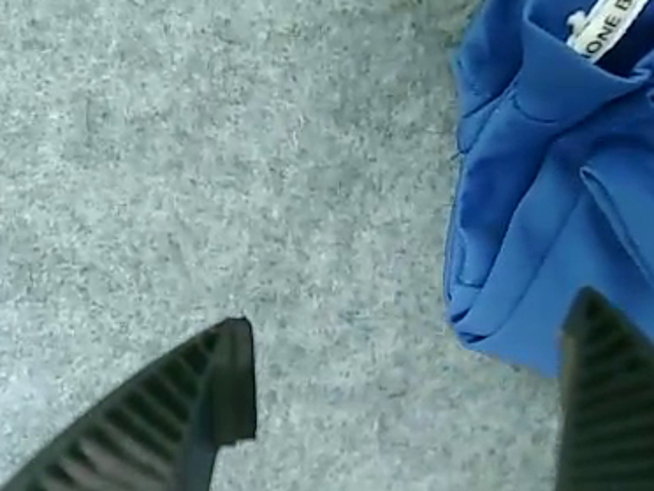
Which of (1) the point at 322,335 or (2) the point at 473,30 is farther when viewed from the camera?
(1) the point at 322,335

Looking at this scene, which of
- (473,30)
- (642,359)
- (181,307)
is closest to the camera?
(642,359)

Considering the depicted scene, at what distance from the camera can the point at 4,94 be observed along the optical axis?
208mm

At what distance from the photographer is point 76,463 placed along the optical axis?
9.6cm

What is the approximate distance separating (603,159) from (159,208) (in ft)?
0.38

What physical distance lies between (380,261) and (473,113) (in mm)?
50

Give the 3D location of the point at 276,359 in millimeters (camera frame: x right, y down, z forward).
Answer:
(-14, 33, 230)

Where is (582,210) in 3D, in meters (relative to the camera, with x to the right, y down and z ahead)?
(0.062, -0.009, 0.196)

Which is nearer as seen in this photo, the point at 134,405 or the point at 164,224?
the point at 134,405

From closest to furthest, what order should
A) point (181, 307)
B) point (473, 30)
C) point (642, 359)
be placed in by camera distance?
point (642, 359), point (473, 30), point (181, 307)

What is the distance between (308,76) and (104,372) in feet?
0.34

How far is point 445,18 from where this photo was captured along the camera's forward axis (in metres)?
0.20

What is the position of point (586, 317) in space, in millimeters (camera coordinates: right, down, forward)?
(38, 10, 118)

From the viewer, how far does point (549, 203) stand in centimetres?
19.8

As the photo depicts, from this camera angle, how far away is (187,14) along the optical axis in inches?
8.02

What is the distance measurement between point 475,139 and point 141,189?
0.296 feet

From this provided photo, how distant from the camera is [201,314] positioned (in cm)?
22.6

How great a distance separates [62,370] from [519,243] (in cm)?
13.3

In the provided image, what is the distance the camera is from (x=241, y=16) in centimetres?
20.4

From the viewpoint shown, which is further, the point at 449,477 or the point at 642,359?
the point at 449,477

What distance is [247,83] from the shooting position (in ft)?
0.69

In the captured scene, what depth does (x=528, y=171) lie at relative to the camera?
0.20 m

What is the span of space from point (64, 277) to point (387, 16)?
0.11m
